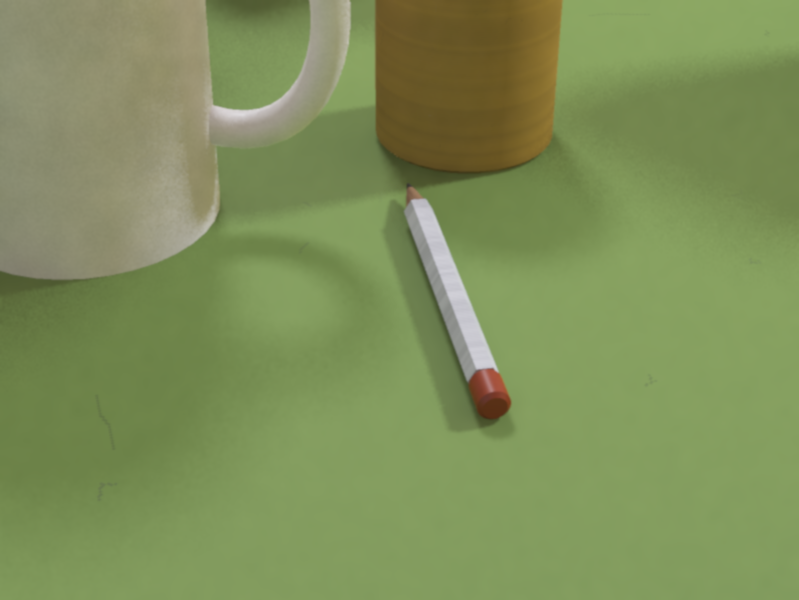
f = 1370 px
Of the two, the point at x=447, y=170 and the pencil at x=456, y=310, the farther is the point at x=447, y=170.
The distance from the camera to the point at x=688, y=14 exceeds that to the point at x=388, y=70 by 105mm.
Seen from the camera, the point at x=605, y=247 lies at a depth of 362mm.
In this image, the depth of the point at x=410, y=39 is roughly 376mm.
